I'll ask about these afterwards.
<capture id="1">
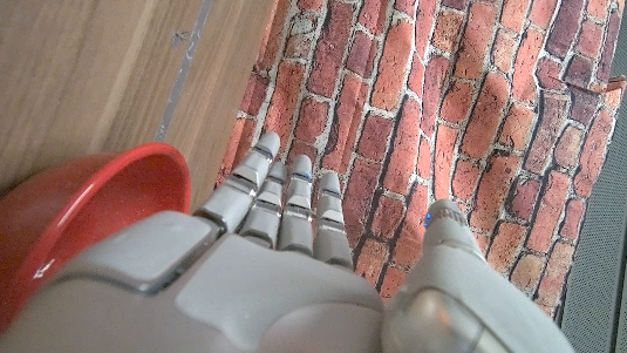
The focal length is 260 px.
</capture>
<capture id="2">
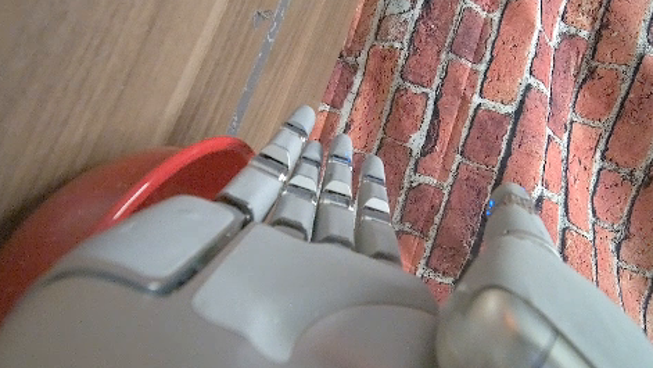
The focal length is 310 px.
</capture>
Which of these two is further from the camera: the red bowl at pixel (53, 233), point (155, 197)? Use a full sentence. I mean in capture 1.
Checking the red bowl at pixel (53, 233) against point (155, 197), the farther from the camera turns out to be point (155, 197).
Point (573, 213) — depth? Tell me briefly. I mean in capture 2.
The range from the camera to point (573, 213) is 0.475 m.
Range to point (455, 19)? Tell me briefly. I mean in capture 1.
The camera is separated from point (455, 19) by 0.621 m.
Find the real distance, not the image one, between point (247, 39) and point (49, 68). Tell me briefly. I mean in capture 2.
The distance from point (247, 39) to point (49, 68) is 0.141 m.
